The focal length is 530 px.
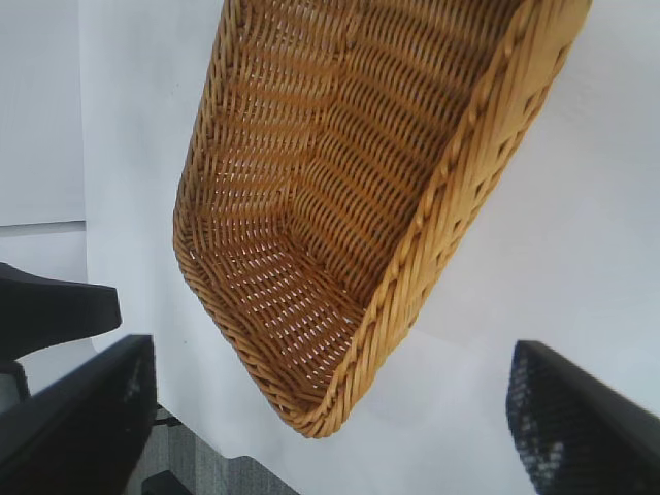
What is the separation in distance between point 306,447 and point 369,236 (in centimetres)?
17.7

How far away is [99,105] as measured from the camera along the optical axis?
24.93 inches

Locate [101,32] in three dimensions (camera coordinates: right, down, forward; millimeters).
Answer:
(-266, -234, 613)

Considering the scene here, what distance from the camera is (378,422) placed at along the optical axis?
34.2cm

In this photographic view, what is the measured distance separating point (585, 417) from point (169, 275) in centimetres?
50.7

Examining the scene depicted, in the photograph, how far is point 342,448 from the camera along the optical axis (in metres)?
0.369

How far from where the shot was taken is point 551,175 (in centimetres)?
25.4

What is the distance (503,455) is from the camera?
28.3 cm

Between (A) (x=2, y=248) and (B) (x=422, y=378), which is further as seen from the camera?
(A) (x=2, y=248)

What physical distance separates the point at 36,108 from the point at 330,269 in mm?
543

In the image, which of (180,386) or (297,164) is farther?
(180,386)

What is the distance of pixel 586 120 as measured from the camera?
0.242 meters

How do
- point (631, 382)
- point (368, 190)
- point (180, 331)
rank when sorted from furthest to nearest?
point (180, 331) > point (368, 190) > point (631, 382)

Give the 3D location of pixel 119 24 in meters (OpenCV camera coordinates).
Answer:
(-0.233, -0.230, 0.581)

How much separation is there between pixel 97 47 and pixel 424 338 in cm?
53.5

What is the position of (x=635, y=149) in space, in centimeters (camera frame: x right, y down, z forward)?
(12.9, -3.7, 22.9)

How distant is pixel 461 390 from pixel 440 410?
0.068 ft

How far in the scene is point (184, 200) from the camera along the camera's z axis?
0.345 m

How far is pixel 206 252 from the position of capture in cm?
35.6

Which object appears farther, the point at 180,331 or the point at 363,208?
the point at 180,331

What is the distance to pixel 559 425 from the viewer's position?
9.9 centimetres

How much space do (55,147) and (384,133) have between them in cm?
57.5

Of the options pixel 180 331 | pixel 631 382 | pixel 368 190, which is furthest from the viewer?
pixel 180 331
